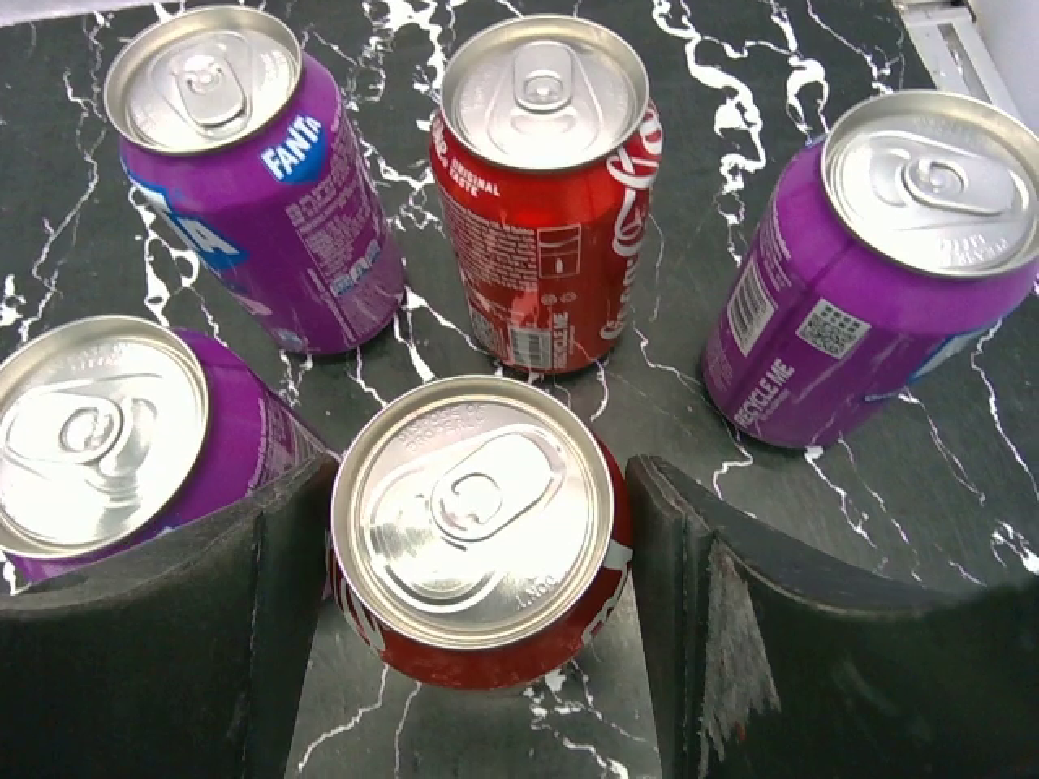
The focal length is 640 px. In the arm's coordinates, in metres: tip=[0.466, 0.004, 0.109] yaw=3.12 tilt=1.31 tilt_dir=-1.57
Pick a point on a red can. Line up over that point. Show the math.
Red can: pixel (481, 528)
Where the gripper would land: (486, 467)
Error right in the picture ≈ 0.001 m
Error up in the picture ≈ -0.021 m
Picture right, in the arm's axes = (cos(yaw), sin(yaw)) = (cos(3.12), sin(3.12)) = (-1.000, 0.022)
Picture up, in the arm's axes = (-sin(yaw), cos(yaw)) = (-0.022, -1.000)
Move = error right × picture right + error up × picture up = 0.001 × (-1.000, 0.022) + (-0.021) × (-0.022, -1.000) = (-0.001, 0.021) m
New position = tip + move = (0.466, 0.004) + (-0.001, 0.021) = (0.465, 0.025) m
Length of the move = √((-0.001)² + 0.021²) = 0.021 m
Lined up to begin with (within 0.02 m)? 0.021 ≥ 0.02, so no
